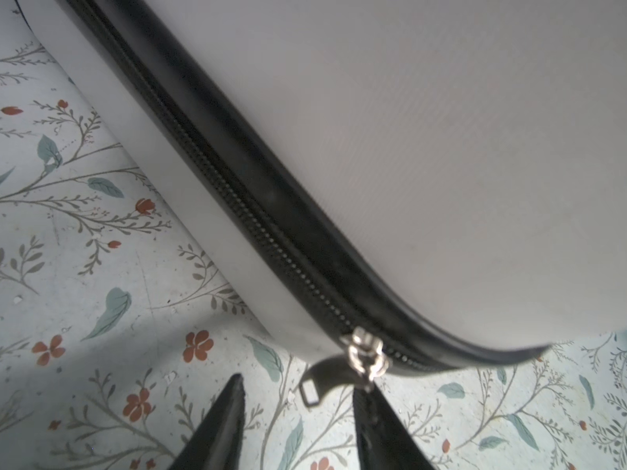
Question: If a marble started at the luggage near x=412, y=164 and rolled straight toward the left edge of the photo, would it cross the photo's centre line? Return JSON.
Answer: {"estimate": "yes"}

Question: Picture a shutter sliding up over the image from the bottom. Which gets covered first: the zip slider near x=354, y=369 or the luggage near x=412, y=164? Return JSON.
Answer: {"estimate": "the zip slider"}

Question: With the gripper at the image centre, which of its sides is more likely to bump the luggage near x=412, y=164, right or left? Return JSON.
Answer: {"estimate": "right"}

